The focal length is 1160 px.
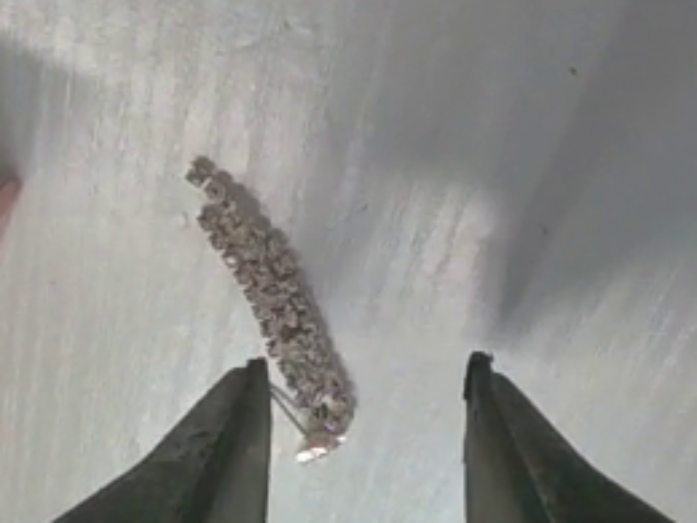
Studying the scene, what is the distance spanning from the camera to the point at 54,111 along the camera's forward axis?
144mm

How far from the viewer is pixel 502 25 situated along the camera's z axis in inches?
5.09

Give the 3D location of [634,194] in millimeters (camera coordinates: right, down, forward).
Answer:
(34, -8, 138)

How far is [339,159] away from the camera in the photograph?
0.466 ft

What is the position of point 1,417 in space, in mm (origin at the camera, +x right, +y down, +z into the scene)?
(-52, 23, 175)

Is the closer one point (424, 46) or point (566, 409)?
point (424, 46)

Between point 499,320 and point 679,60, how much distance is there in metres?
0.042

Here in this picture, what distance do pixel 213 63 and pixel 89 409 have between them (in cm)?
6.1

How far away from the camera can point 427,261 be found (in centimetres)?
14.8

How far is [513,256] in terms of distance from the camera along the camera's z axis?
5.73 inches

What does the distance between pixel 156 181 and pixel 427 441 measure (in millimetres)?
53

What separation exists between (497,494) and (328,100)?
0.171ft

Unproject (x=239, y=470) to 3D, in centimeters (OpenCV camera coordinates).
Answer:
(-1.1, 2.0, 11.3)

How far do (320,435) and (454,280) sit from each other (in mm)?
34

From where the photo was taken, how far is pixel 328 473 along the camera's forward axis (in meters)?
0.171

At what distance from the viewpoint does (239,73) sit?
0.451ft

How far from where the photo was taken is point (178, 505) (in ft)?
0.315

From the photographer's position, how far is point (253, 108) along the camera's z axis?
140 mm

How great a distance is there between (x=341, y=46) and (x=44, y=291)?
0.187 feet
